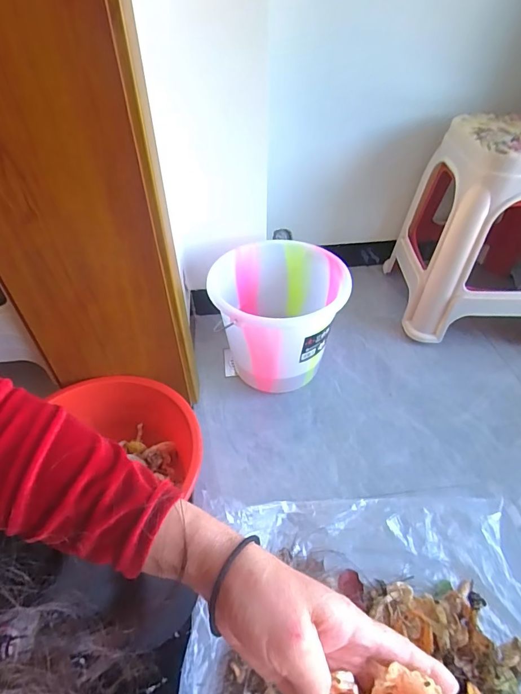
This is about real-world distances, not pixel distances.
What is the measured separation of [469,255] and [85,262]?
0.818 meters

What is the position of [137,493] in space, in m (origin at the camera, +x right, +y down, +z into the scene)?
(-0.080, 0.095, 0.257)

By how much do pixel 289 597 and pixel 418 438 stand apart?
72.3 cm

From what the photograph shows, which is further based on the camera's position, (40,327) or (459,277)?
(459,277)

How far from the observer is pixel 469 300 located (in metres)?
0.972

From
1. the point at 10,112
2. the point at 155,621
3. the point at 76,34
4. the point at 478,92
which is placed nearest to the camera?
the point at 76,34

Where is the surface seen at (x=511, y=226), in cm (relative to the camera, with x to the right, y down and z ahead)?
(74.6, -35.8, 117.3)

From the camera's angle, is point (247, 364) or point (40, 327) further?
point (247, 364)

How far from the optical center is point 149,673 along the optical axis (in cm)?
58.1

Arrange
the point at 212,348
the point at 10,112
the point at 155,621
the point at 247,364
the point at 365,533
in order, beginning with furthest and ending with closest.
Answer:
the point at 212,348 → the point at 247,364 → the point at 365,533 → the point at 155,621 → the point at 10,112

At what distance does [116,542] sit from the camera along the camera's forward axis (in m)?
0.257

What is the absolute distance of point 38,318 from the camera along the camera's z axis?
695mm

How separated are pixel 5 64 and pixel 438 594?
0.942m

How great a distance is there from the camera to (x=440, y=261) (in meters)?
0.978

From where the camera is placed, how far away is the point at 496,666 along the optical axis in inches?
21.82

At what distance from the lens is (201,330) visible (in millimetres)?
1120

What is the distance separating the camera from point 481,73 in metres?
1.226

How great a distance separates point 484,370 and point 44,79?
3.521ft

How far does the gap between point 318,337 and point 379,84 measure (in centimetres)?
102.2

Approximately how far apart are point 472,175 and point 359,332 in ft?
1.492

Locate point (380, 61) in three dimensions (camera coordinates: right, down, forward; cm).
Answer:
(36.6, -87.5, 120.6)

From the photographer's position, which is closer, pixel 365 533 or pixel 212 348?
pixel 365 533

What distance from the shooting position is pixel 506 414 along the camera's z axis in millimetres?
924
